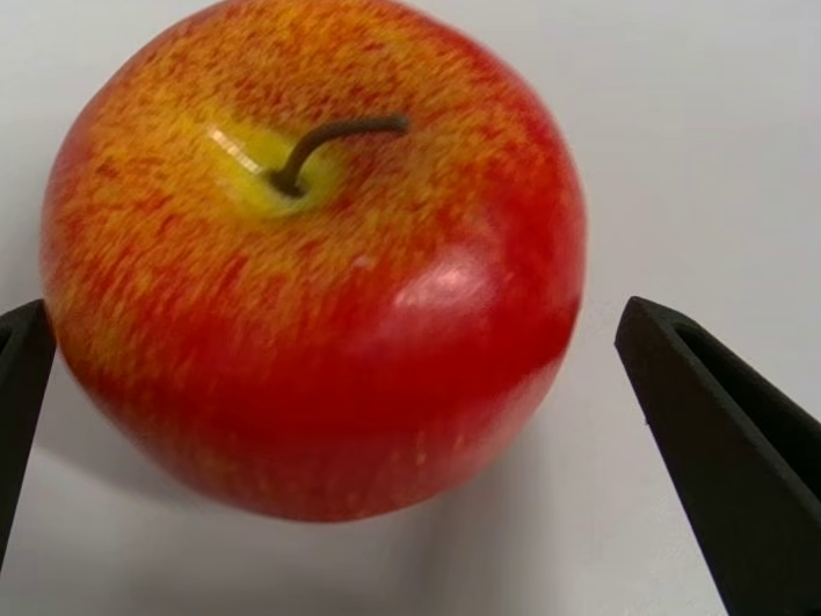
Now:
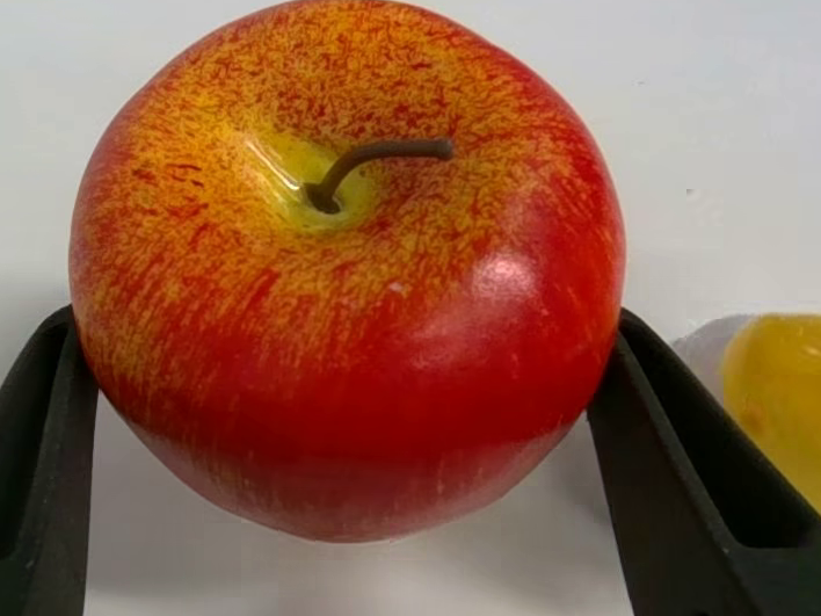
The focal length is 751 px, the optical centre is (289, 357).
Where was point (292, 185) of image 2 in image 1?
moved
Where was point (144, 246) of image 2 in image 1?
moved
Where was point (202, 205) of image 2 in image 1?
moved
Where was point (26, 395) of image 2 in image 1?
on the gripper
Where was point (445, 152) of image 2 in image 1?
moved
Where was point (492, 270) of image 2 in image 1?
moved
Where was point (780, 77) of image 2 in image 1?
out of view
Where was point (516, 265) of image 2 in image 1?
moved
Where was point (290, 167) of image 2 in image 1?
moved
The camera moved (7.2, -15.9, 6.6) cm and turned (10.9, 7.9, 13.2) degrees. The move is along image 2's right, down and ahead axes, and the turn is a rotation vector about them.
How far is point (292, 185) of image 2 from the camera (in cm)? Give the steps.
Same point in image 1: it moved, so can't triangulate
Estimated depth ≈ 9.9 cm
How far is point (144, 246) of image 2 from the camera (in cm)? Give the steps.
Same point in image 1: it moved, so can't triangulate
Estimated depth ≈ 9.1 cm
